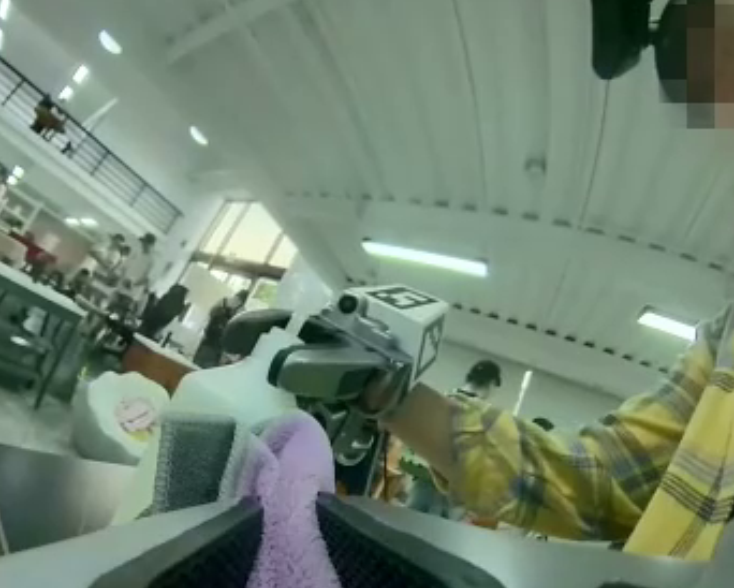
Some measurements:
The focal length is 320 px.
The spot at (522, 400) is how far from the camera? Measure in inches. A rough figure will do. That's 163 in.
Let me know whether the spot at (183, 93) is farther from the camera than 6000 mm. no
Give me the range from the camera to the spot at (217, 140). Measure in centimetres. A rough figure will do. It's roughly 282 cm from the lens.
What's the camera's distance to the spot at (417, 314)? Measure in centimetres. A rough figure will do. Roughly 27 cm from the viewpoint.
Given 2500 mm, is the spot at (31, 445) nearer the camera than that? yes
